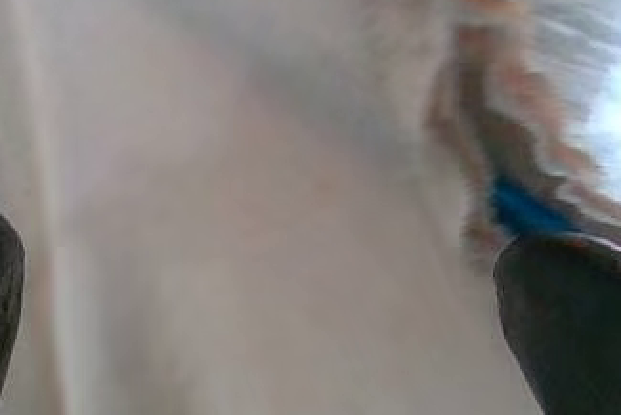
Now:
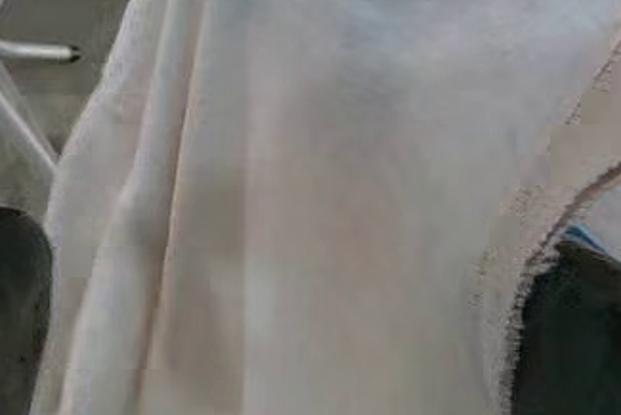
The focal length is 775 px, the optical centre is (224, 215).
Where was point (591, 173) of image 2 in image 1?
moved
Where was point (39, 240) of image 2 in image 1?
on the gripper
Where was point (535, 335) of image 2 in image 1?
on the gripper
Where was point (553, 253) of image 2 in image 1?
on the gripper
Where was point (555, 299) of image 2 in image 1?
on the gripper
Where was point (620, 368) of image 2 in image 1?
on the gripper
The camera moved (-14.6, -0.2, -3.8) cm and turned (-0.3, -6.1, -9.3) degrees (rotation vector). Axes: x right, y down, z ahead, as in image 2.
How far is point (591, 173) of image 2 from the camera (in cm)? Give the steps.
In image 1: it moved, so can't triangulate
Depth ≈ 8.4 cm
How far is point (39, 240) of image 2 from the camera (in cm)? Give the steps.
In image 1: it moves with the camera, so can't triangulate
Depth ≈ 9.3 cm
